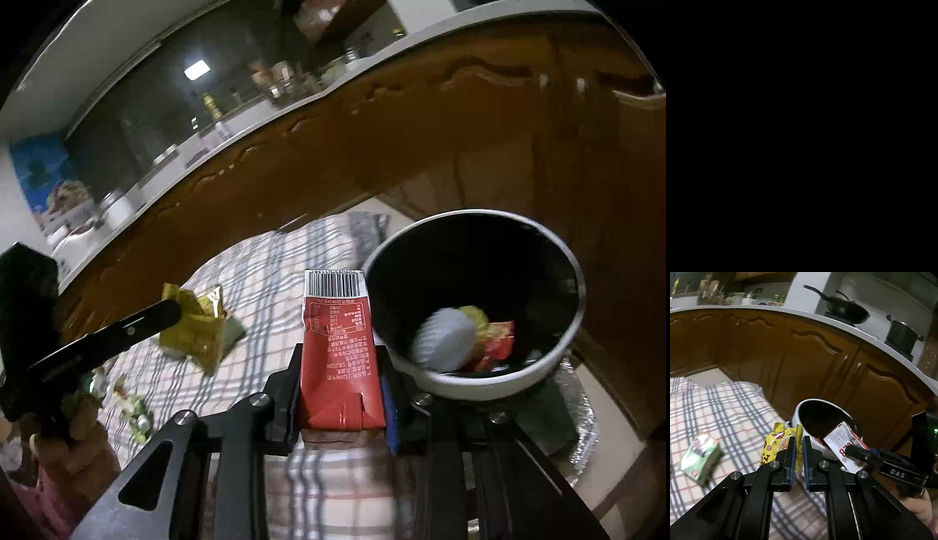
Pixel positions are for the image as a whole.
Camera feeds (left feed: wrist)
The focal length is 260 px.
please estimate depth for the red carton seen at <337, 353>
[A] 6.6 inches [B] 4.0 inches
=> [B] 4.0 inches
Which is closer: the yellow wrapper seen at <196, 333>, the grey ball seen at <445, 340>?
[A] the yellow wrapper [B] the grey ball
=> [A] the yellow wrapper
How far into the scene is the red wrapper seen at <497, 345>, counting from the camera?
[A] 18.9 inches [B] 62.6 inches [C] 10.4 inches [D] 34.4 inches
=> [C] 10.4 inches
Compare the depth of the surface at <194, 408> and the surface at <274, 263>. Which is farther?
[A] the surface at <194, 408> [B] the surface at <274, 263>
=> [B] the surface at <274, 263>
